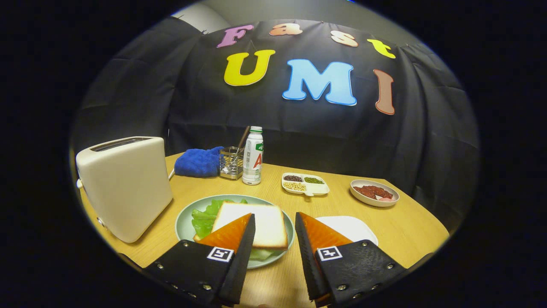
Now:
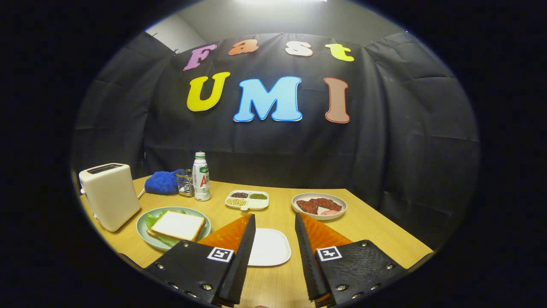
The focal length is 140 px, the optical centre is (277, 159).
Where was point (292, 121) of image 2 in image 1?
[346, 105]
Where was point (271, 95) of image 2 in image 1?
[324, 77]
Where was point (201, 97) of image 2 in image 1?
[243, 72]
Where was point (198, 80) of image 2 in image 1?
[237, 55]
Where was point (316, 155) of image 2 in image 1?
[366, 142]
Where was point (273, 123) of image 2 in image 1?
[326, 105]
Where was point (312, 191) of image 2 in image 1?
[360, 178]
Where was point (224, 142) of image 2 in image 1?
[272, 121]
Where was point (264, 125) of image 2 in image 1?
[316, 106]
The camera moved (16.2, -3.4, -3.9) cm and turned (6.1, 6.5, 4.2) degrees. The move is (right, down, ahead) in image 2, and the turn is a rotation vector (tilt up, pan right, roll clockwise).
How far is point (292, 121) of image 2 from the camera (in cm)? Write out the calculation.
Match in image 1: (346, 105)
Lens distortion: too large to triangulate
Estimated depth ≈ 64.9 cm
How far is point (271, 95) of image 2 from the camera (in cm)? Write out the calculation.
Match in image 1: (324, 77)
Lens distortion: too large to triangulate
Estimated depth ≈ 63.8 cm
